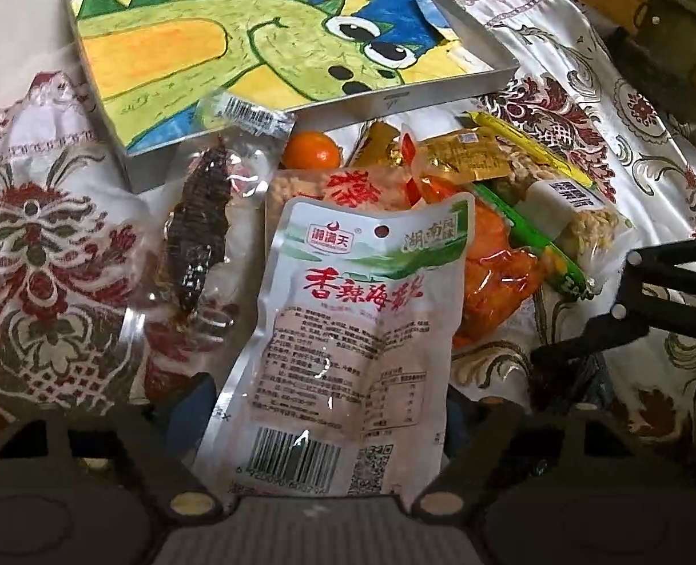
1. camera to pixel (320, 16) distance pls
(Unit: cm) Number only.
33.5
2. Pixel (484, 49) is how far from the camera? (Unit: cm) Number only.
36.0
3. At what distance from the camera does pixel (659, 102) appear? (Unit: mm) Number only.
339
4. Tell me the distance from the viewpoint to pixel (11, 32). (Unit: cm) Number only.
21.4
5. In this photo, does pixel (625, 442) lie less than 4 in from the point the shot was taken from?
Yep.
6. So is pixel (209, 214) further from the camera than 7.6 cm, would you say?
Yep.
